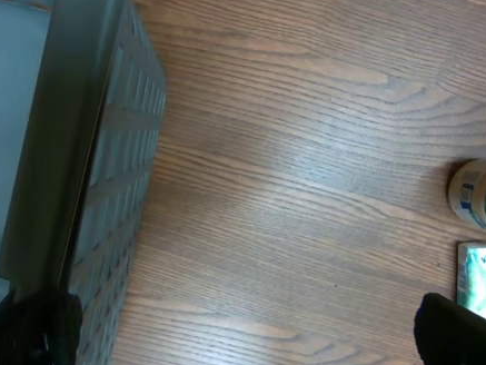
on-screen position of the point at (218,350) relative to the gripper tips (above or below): Below
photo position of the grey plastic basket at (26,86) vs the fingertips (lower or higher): Higher
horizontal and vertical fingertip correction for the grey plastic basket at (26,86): Left 21 cm, up 0 cm
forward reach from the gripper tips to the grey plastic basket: 28 cm
